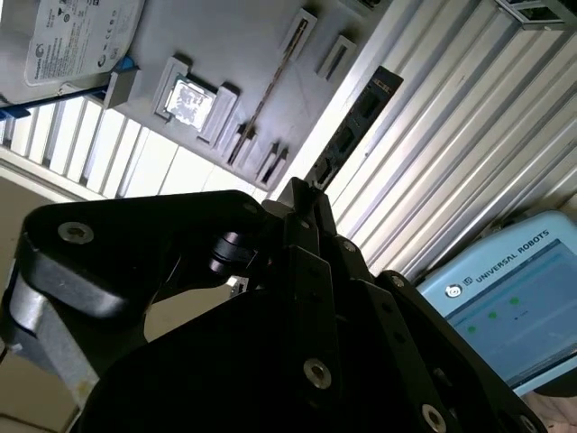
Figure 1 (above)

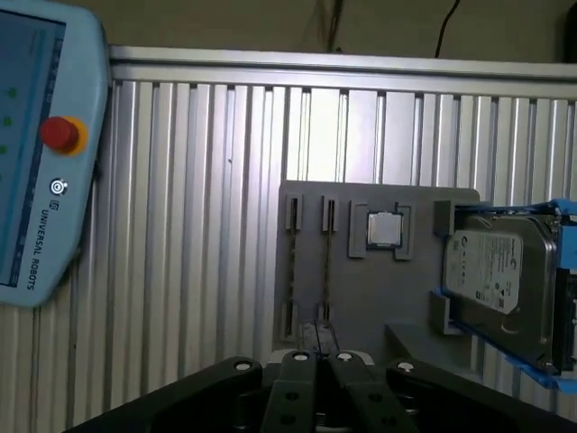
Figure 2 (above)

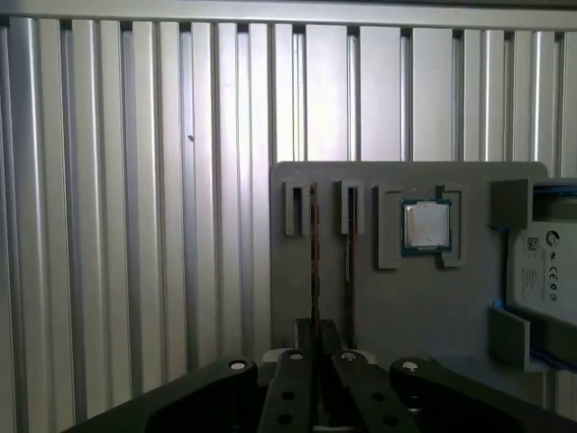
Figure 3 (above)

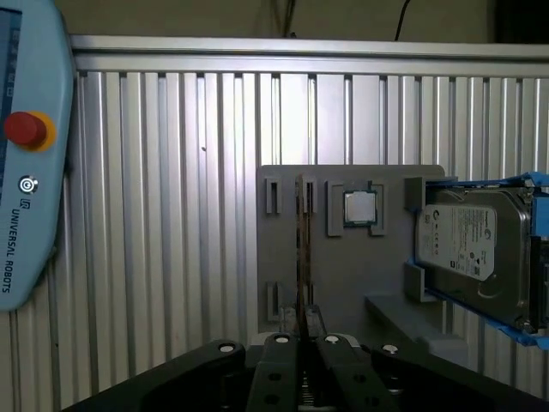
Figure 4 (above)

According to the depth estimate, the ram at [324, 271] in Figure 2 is 36.6 centimetres from the camera.
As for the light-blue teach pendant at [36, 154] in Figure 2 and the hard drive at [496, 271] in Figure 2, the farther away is the light-blue teach pendant.
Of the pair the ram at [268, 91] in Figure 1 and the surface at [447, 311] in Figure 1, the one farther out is the surface at [447, 311] in Figure 1.
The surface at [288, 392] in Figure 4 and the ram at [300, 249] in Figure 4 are 28.0 centimetres apart.
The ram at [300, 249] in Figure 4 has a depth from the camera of 36.0 centimetres.
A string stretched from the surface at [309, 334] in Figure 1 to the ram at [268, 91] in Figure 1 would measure 27.9 centimetres.
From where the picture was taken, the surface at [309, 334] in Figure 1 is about 7.0 centimetres away.
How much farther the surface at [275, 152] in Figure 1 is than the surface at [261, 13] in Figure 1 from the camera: 5.4 centimetres.
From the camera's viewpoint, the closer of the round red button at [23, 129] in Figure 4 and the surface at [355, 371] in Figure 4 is the surface at [355, 371] in Figure 4.
